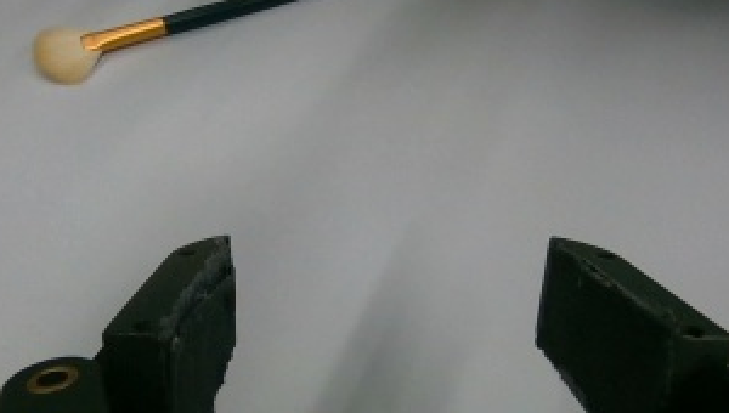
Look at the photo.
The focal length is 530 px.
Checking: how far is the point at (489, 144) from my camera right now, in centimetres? 22.4 cm
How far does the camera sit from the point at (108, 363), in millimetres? 67 mm
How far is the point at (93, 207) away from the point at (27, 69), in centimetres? 8.2 cm
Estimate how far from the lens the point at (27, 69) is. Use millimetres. 220 mm
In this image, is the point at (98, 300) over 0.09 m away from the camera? yes
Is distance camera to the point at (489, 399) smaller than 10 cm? no
